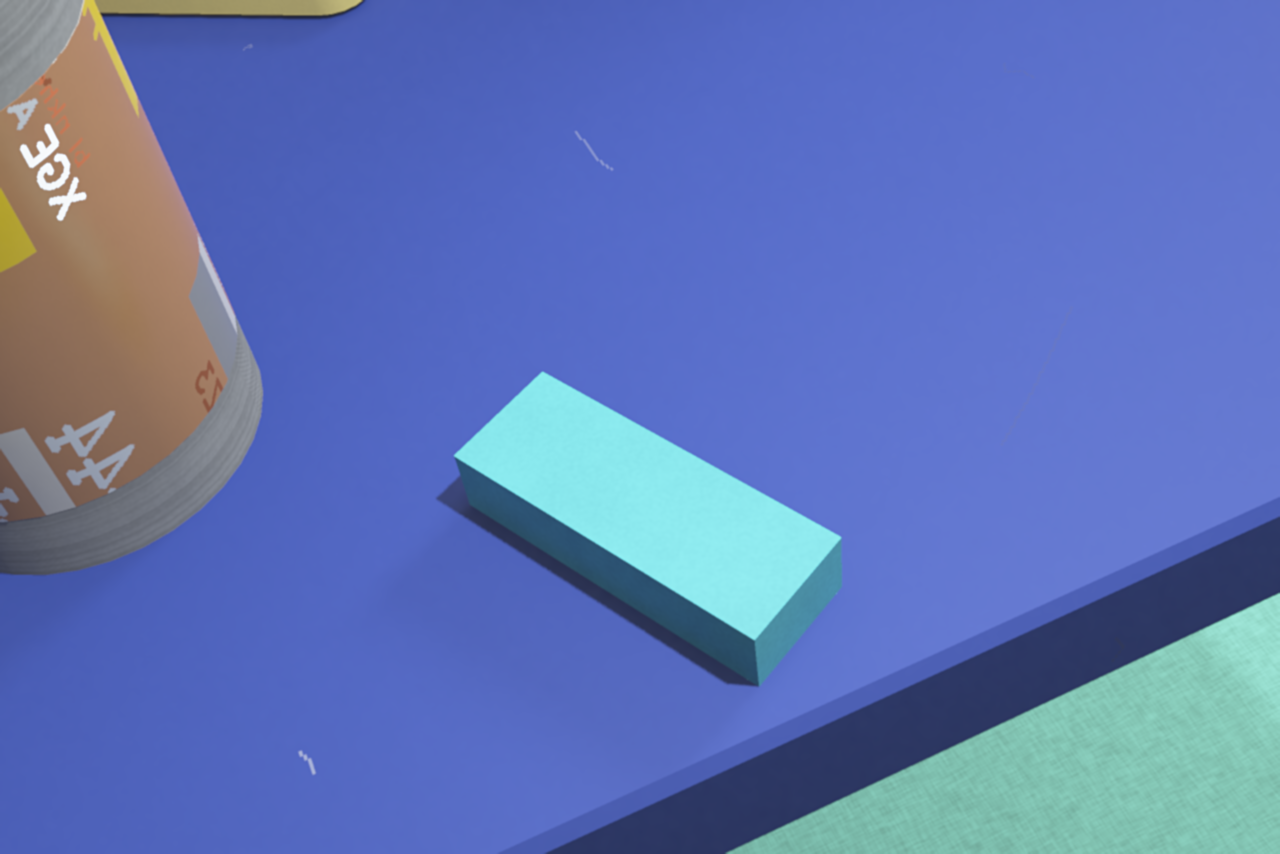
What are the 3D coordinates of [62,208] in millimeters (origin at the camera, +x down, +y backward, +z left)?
(-30, -207, 79)

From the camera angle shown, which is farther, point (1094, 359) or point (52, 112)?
point (1094, 359)

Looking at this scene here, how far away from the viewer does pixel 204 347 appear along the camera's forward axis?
0.24 m

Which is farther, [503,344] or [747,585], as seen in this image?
[503,344]

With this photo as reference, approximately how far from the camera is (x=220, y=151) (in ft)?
1.04

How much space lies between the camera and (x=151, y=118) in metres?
0.33

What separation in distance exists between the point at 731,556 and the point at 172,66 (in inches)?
7.66

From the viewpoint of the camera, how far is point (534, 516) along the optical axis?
9.21 inches

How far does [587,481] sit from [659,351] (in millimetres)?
42

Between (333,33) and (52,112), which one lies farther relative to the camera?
(333,33)

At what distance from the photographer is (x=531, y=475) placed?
0.770ft

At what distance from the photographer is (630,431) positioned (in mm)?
238

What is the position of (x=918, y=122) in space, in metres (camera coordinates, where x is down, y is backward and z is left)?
(-0.060, -0.298, -0.055)

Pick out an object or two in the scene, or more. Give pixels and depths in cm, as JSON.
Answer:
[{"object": "block", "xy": [653, 525], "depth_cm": 22.6}]

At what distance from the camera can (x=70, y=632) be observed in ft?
0.79

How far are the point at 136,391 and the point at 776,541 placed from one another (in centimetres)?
10.0

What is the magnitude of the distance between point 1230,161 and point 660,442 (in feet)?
0.42

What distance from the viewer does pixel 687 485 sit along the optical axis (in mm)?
230
